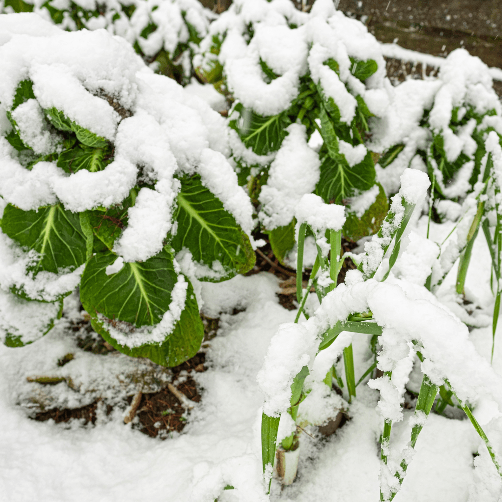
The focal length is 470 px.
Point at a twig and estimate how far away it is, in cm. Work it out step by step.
Pixel: (274, 264)
Edges: (256, 251), (295, 276)
Span in the image = √((295 − 256)² + (276 − 251)²) = 46 px
Real span ≈ 11.2 cm
Depth = focal length × real span ÷ span in the image = 470 × 11.2 ÷ 46 = 114.4 cm
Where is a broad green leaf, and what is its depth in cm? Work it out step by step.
Pixel: (173, 341)
Edges: (110, 344), (202, 330)
Span in the image = √((202 − 110)² + (344 − 330)²) = 93 px
Real span ≈ 16.0 cm
Depth = focal length × real span ÷ span in the image = 470 × 16.0 ÷ 93 = 80.9 cm
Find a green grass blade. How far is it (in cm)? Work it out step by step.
Pixel: (469, 249)
Edges: (457, 292), (482, 201)
Span in the image = √((482 − 457)² + (292 − 201)²) = 94 px
Real span ≈ 17.1 cm
Depth = focal length × real span ÷ span in the image = 470 × 17.1 ÷ 94 = 85.5 cm
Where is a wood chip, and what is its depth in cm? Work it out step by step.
Pixel: (133, 407)
Edges: (126, 423), (140, 391)
Span in the image = √((140 − 126)² + (423 − 391)²) = 35 px
Real span ≈ 6.3 cm
Depth = focal length × real span ÷ span in the image = 470 × 6.3 ÷ 35 = 84.6 cm
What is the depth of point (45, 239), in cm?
78.5
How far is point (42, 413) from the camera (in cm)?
81.8
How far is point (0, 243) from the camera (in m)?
0.773
